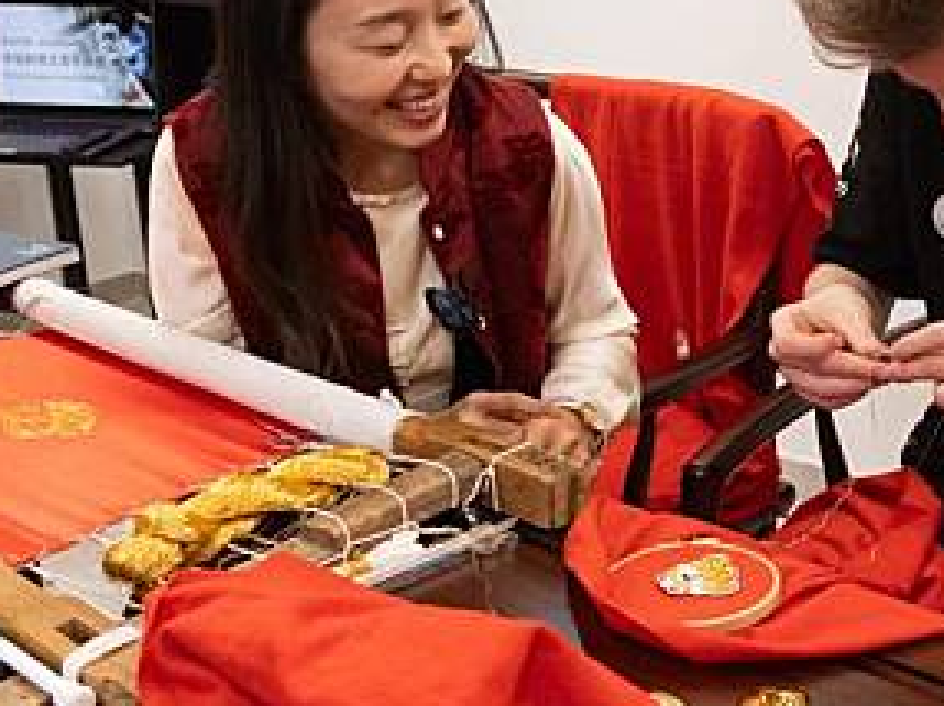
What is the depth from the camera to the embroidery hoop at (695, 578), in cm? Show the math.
Opposite edges: (609, 572), (783, 587)
Real size parallel to the image plane ≈ 10.9 cm
Size in the image = √((783 − 609)² + (587 − 572)²) = 175 px
Focal length ≈ 1530 px
Distance from the camera = focal length × real size / size in the image = 1530 × 10.9 / 175 = 95.3 cm
